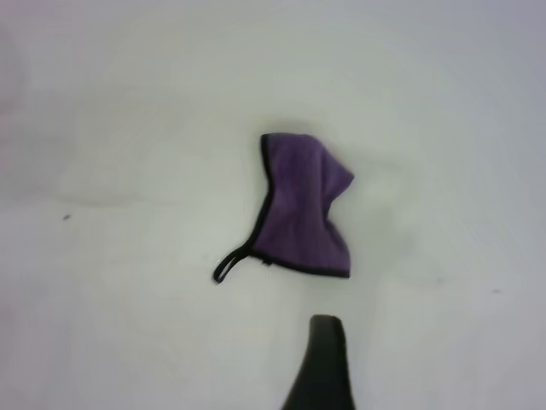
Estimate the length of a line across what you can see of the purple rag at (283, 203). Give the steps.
Physical span: about 13.0 cm
Edges: (281, 266), (287, 133)
Apparent span = sqrt((287 - 281)^2 + (266 - 133)^2) = 133 px
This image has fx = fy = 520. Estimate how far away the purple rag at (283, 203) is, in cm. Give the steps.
Depth = focal length * physical span / apparent span = 520 * 13.0 / 133 = 50.8 cm
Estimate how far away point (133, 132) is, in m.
0.503
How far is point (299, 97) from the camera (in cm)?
50.9
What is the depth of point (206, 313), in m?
0.513
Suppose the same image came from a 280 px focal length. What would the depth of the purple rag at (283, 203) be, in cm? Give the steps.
Depth = focal length * physical span / apparent span = 280 * 13.0 / 133 = 27.4 cm
